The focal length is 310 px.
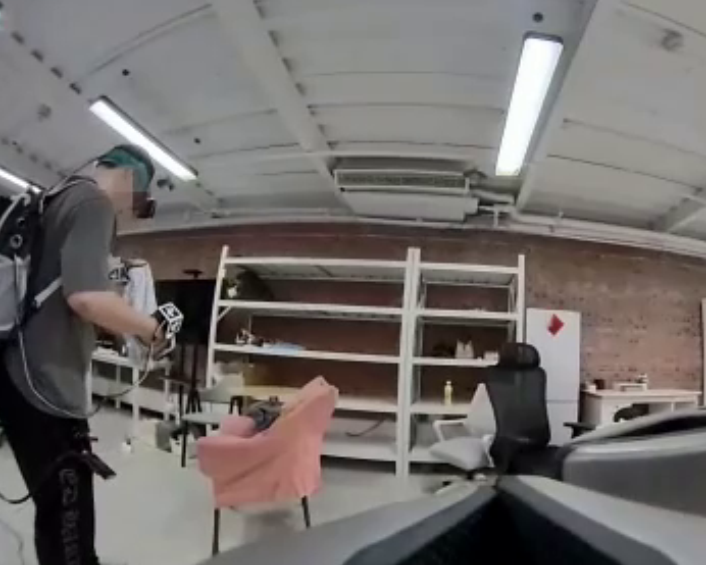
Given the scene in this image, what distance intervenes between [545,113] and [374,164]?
144.0 centimetres

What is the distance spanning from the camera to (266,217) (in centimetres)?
373.7

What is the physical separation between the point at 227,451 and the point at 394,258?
2379mm

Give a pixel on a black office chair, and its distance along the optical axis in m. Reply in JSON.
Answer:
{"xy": [517, 411], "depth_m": 1.520}

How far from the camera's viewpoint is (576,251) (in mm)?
2670

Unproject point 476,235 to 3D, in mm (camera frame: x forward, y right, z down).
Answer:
(3029, 1230, -519)

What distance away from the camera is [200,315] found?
339.6 cm

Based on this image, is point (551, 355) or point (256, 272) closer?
point (551, 355)

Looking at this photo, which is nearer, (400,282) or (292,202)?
(400,282)

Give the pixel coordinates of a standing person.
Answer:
(68, 349)

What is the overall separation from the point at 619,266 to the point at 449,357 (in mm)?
2192

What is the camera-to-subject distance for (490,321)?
7.971 ft

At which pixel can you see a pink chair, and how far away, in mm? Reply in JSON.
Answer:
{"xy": [266, 447], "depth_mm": 1268}

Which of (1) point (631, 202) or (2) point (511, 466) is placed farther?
(1) point (631, 202)

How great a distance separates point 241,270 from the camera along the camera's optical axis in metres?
3.11

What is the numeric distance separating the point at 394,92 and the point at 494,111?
0.68 metres

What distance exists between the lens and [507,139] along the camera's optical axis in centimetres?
173.0

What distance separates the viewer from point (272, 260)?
294.6 centimetres

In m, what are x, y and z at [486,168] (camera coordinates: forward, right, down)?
(2.514, 1.094, -1.052)

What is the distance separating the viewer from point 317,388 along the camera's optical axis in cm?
181.1
